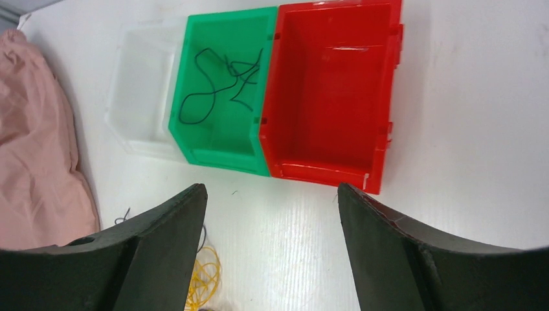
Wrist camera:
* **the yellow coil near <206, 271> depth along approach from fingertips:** 4 centimetres
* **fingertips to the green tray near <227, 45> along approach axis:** 26 centimetres
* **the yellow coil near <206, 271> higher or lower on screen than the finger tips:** Lower
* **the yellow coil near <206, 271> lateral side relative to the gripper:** Left
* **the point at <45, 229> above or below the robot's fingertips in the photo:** Below
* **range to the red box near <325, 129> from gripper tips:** 20 centimetres
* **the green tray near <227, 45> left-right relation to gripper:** Left
